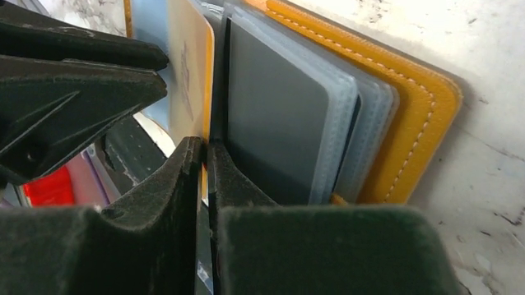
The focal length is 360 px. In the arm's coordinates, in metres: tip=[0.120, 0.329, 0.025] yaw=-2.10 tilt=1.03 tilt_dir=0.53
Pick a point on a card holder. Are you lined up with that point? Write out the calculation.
Card holder: at (427, 98)
Where the gripper would land if lowered vertically: (232, 135)
Offset right in the picture ≈ 0.076 m
Offset up in the picture ≈ 0.048 m
Picture right, in the arm's axes = (cos(yaw), sin(yaw)) = (cos(-2.10), sin(-2.10)) = (-0.505, -0.863)
Picture up, in the arm's axes = (-sin(yaw), cos(yaw)) = (0.863, -0.505)
Move = offset right × picture right + offset up × picture up = 0.076 × (-0.505, -0.863) + 0.048 × (0.863, -0.505) = (0.003, -0.090) m
Target = tip + move = (0.120, 0.329) + (0.003, -0.090) = (0.123, 0.239) m
Length of the move = √(0.003² + (-0.090)²) = 0.090 m
Lined up (within 0.02 m)? 0.090 ≥ 0.02, so no
